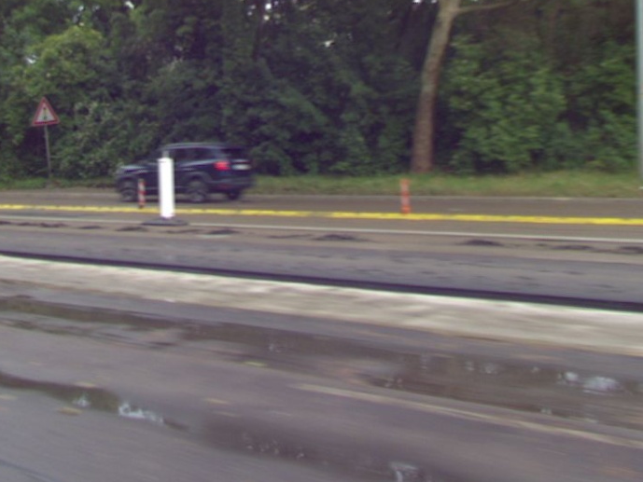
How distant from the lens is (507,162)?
25.7 m

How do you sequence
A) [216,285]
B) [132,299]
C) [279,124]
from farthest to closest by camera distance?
[279,124] > [216,285] > [132,299]

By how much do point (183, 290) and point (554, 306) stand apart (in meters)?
4.02

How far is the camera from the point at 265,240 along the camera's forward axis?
14890mm

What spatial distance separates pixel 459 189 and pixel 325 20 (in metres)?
7.70

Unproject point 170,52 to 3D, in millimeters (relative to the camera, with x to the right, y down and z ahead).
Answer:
(-6122, -7439, 36971)

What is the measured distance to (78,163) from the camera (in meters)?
34.2

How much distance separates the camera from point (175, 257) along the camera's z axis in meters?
12.8

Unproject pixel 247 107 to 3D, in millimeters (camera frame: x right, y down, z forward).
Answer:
(-2459, -4274, 30535)

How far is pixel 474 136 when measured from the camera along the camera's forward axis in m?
25.9

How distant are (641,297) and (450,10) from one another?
18918mm

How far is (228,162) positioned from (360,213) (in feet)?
16.5

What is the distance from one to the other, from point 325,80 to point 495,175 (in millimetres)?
6200

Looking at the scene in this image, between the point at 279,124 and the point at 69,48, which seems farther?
the point at 69,48

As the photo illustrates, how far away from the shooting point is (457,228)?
16.7m

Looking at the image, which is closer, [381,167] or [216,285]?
[216,285]

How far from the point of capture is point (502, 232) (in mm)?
15901

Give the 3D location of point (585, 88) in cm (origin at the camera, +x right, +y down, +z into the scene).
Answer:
(683, -396, 2550)

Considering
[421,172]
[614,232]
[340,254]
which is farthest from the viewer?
[421,172]

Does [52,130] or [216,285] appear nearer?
[216,285]

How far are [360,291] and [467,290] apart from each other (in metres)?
1.16

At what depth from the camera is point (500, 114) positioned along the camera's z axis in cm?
2573

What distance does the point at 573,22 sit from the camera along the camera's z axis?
86.5ft
